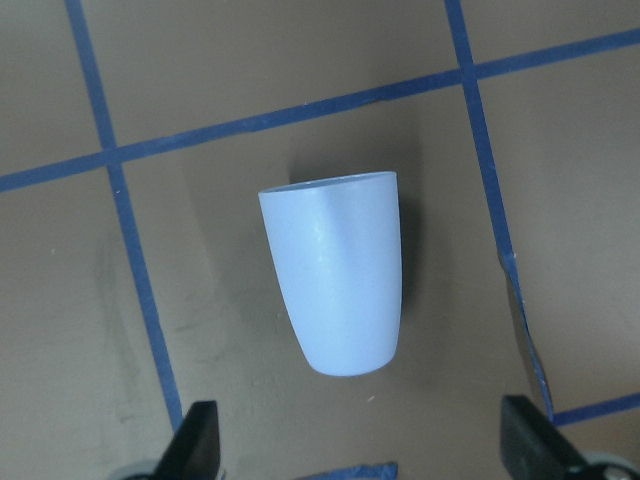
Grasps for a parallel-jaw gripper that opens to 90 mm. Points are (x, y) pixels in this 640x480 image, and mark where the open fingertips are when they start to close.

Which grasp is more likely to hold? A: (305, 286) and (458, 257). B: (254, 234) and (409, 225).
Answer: B

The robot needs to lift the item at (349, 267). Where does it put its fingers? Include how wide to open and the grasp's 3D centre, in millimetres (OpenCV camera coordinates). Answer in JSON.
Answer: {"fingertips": [[261, 288], [417, 265]], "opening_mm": 90, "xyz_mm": [10, 20, 265]}

